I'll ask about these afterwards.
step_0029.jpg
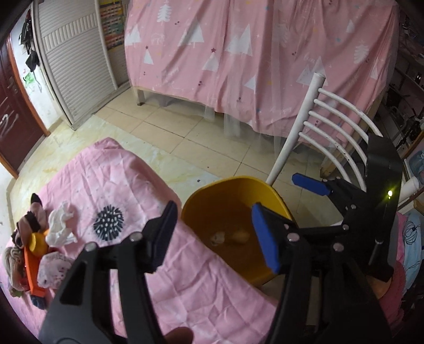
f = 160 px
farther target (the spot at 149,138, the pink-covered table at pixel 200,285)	the spot at 149,138
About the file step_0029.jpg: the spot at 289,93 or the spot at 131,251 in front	the spot at 131,251
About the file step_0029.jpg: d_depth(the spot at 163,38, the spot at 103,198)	71.4 centimetres
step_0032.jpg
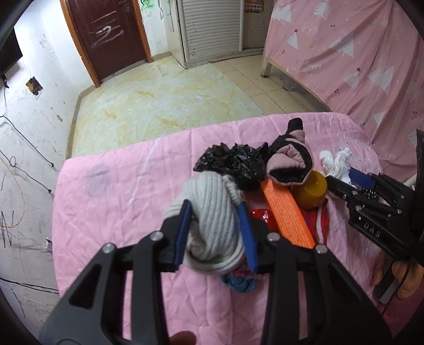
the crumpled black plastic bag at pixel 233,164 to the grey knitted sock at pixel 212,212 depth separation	5.5 centimetres
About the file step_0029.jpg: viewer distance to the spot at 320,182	18.2 centimetres
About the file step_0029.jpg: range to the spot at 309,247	6.4 centimetres
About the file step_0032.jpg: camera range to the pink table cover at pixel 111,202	17.3 centimetres
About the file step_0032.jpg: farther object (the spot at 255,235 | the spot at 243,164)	the spot at 243,164
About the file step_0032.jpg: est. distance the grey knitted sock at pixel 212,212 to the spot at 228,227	1.4 centimetres
